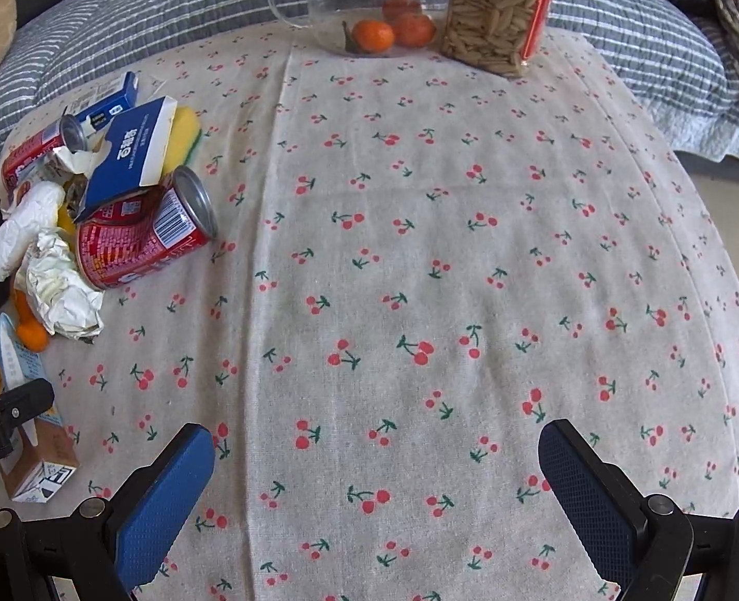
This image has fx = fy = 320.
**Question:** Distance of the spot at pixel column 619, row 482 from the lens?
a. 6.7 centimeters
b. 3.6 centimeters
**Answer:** a

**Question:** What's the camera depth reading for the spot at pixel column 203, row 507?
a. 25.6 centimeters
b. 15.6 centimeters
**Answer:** b

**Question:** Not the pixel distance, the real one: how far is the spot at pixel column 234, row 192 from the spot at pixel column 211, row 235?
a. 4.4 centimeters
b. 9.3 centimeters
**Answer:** a

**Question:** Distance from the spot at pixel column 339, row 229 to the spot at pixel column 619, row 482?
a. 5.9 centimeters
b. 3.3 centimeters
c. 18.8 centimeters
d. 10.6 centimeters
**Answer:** c

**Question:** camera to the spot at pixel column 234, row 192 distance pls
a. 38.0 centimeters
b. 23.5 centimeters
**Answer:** b

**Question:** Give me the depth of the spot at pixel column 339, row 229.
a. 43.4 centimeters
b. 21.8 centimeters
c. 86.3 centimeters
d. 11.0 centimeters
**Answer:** b

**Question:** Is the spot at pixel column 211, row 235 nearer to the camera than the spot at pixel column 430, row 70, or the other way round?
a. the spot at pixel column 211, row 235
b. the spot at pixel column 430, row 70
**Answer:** a

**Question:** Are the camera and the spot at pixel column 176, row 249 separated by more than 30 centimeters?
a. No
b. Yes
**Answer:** a

